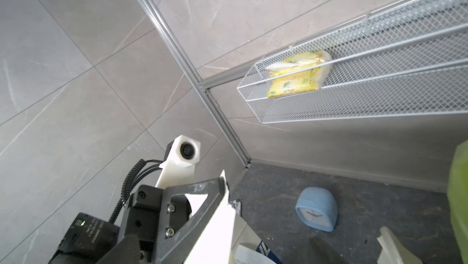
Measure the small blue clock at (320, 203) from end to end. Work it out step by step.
Real size ≈ 11.2 cm
Opposite edges: (310, 226), (326, 190)
Size in the image = √((326 − 310)² + (226 − 190)²) = 39 px
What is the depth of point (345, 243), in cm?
49.8
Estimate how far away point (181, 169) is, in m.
0.244
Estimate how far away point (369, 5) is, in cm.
36.0
